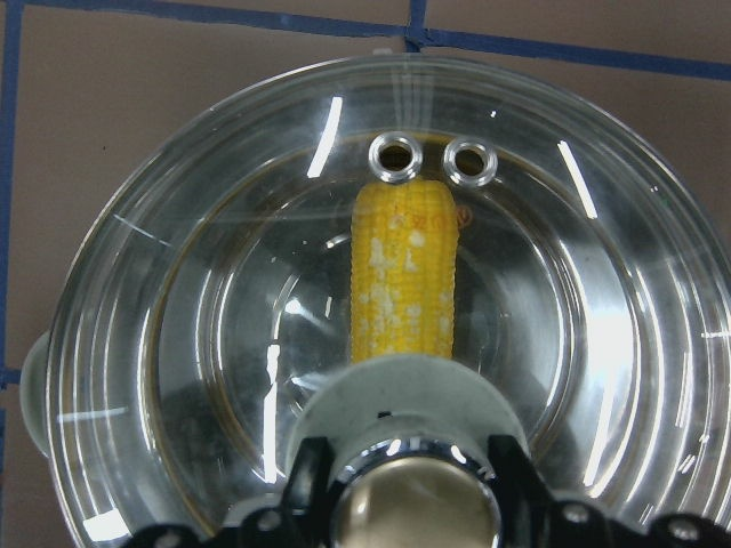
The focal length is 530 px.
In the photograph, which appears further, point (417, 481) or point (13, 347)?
point (13, 347)

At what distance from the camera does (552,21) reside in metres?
0.32

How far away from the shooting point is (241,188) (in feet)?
0.69

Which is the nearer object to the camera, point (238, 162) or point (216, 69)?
point (238, 162)

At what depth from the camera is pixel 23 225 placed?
1.085 ft

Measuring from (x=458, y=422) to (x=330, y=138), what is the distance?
122mm

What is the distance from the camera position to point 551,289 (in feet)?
0.86

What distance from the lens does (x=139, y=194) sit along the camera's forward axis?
0.19 meters

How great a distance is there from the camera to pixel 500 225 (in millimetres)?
258

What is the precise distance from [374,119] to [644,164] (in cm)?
10.2

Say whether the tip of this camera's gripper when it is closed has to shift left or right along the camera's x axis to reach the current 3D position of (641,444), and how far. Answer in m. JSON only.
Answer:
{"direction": "right", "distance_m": 0.100}

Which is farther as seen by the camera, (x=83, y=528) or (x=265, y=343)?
(x=265, y=343)

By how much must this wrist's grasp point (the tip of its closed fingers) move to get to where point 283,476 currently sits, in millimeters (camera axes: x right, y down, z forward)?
(-51, 36, 86)

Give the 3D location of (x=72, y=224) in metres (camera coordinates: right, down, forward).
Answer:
(-0.184, -0.031, 0.330)

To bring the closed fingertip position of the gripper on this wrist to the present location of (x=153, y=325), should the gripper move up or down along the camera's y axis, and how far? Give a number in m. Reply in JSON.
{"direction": "up", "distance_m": 0.037}

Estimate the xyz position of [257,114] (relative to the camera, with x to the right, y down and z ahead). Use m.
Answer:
(-0.041, -0.059, 0.197)

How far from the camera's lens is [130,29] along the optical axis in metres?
0.32

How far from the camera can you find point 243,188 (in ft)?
0.70

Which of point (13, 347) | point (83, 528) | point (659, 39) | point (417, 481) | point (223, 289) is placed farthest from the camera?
point (13, 347)

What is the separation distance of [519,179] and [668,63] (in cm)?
17.7

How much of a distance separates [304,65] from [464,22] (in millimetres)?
99

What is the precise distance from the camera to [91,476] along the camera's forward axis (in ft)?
0.62

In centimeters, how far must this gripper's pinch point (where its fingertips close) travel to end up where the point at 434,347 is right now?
8.6

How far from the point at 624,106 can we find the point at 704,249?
0.16m

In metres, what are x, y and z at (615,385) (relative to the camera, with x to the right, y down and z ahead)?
(0.109, 0.049, 0.235)

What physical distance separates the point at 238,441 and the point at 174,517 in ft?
0.17

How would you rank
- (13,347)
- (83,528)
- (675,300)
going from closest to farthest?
(83,528), (675,300), (13,347)
